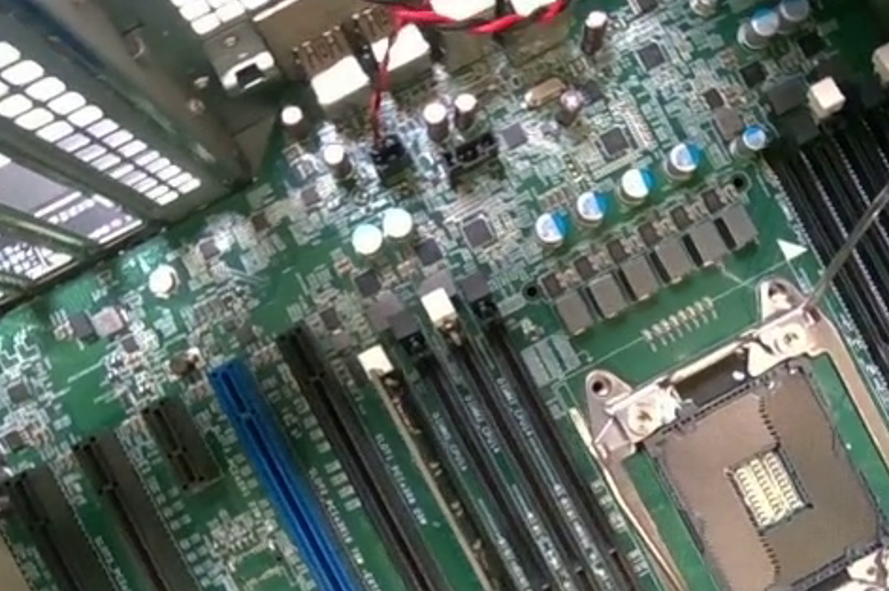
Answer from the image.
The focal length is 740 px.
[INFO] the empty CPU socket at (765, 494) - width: 5 cm.
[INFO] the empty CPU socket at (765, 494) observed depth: 21 cm.
